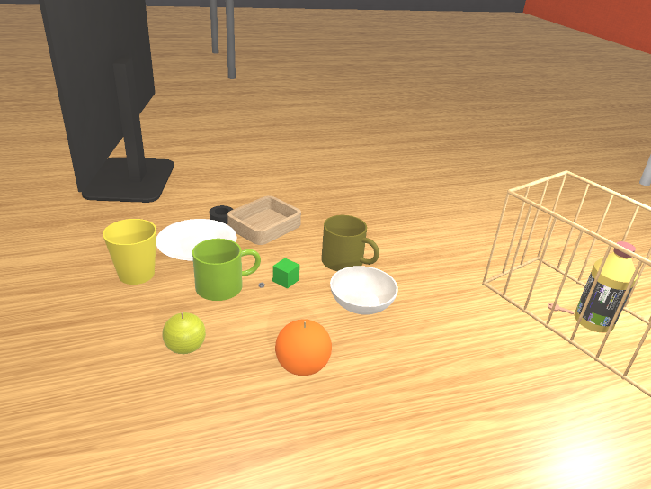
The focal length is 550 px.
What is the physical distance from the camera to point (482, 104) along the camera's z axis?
6.603 feet

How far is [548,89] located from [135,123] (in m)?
1.727

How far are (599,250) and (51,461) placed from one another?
1092 millimetres

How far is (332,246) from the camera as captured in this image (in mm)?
1029

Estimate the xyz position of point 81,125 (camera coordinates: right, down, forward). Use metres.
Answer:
(-0.438, -0.213, 0.993)

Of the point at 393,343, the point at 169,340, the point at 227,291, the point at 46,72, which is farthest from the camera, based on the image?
the point at 46,72

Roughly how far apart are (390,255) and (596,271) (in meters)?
0.382

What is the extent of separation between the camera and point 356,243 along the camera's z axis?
1.024m

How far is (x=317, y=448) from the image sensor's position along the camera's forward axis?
710 millimetres

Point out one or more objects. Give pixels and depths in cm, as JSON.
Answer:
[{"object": "plate", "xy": [190, 235], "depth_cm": 112.0}, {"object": "bottle", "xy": [607, 290], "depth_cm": 90.2}, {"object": "mug", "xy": [345, 247], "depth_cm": 102.1}, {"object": "cup", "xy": [134, 256], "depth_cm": 93.8}]

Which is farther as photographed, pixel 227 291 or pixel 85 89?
pixel 85 89

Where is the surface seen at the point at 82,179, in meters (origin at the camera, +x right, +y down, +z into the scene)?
(-0.442, -0.117, 1.004)

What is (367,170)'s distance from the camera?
1455 millimetres

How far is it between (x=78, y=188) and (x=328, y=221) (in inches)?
18.21

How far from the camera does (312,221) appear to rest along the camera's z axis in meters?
1.210

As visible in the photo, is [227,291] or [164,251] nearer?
[227,291]

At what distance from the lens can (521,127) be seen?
1831 millimetres

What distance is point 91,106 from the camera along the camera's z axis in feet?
3.408
